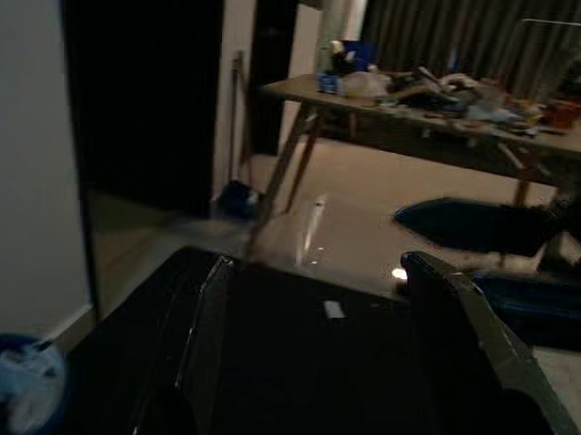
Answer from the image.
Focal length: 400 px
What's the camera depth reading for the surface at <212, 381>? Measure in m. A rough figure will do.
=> 0.08
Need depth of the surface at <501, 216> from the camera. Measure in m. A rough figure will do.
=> 0.19
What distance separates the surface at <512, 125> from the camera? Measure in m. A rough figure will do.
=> 1.27
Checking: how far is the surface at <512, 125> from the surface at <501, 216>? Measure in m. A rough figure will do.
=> 1.28
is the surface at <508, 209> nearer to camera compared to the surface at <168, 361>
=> No.
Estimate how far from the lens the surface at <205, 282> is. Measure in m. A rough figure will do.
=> 0.09
